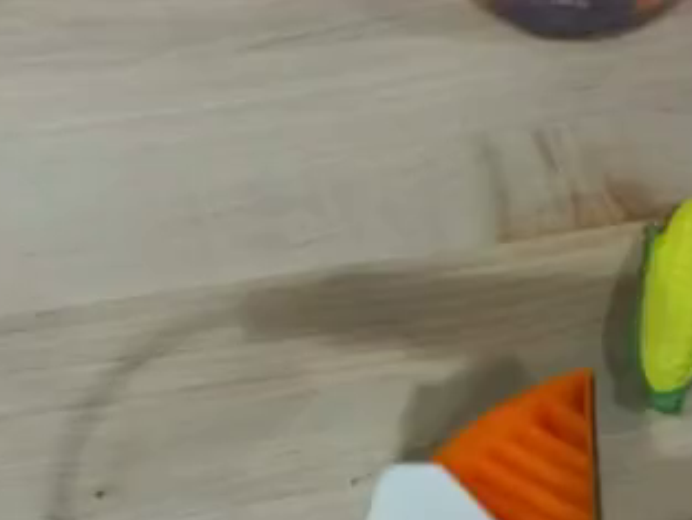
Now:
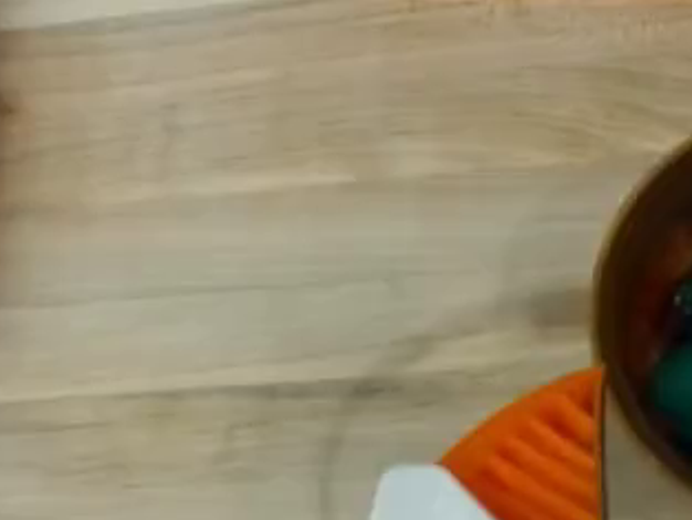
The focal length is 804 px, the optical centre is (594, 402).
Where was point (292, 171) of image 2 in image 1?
out of view
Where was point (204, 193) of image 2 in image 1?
out of view
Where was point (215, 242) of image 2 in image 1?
out of view
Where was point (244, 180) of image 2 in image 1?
out of view
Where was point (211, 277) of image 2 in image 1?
out of view
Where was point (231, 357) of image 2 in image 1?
out of view
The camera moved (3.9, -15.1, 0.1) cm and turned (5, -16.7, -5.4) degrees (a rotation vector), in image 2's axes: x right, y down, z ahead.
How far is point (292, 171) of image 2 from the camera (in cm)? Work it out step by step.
Match in image 1: out of view, so can't triangulate
Depth by eye ~ 37.7 cm
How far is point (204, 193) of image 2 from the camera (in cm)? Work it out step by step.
Match in image 1: out of view, so can't triangulate
Depth by eye ~ 37.8 cm
